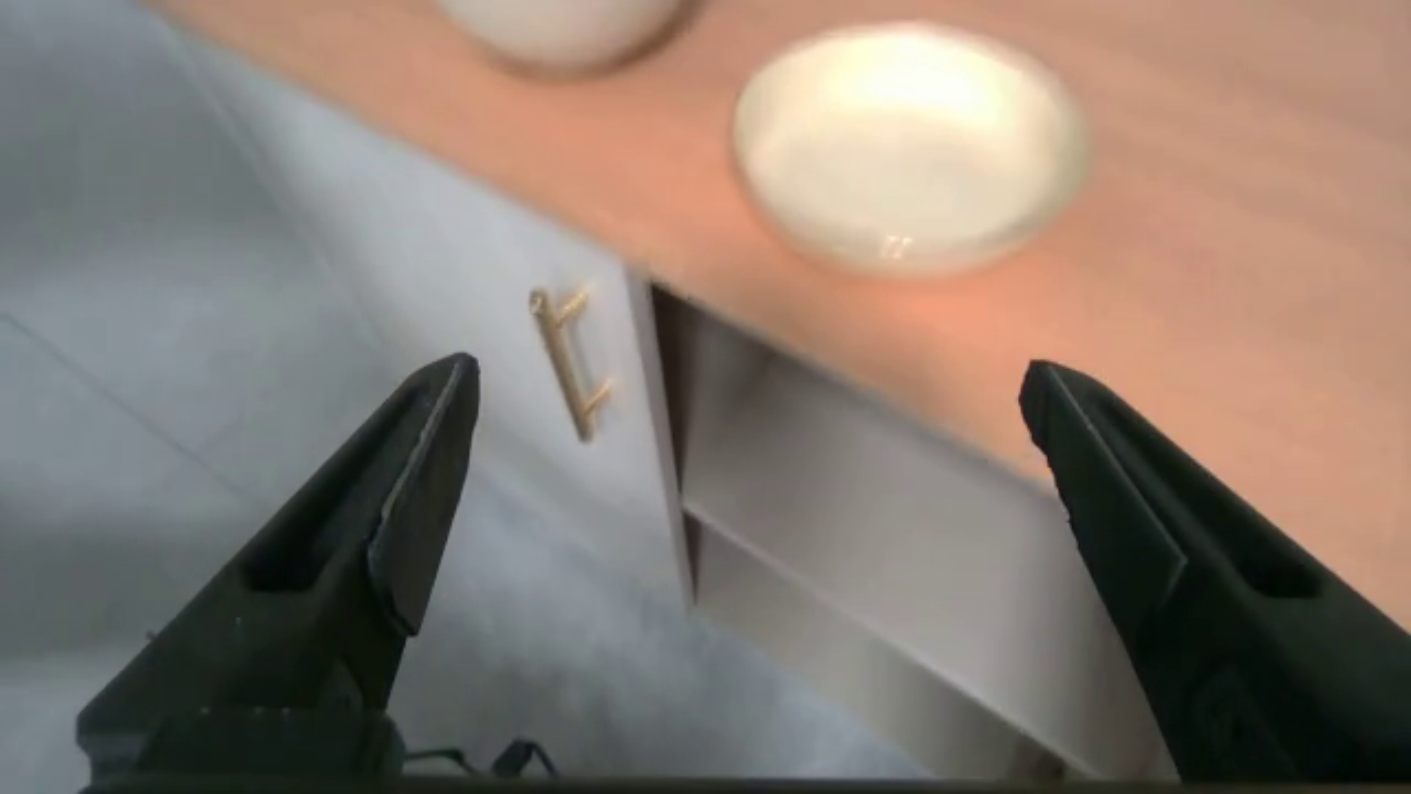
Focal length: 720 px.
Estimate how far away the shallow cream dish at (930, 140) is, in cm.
31.5
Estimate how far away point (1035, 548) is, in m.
0.604
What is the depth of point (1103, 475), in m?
0.105
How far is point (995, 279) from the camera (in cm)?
29.9
